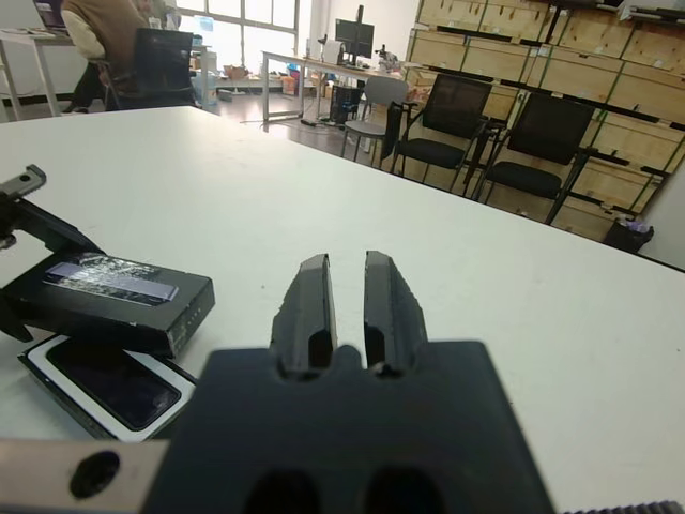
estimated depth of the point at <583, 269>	42.7 cm.
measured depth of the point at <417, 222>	46.8 cm.
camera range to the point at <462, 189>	251.2 cm.
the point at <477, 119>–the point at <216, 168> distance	238.2 cm.
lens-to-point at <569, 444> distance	21.2 cm.
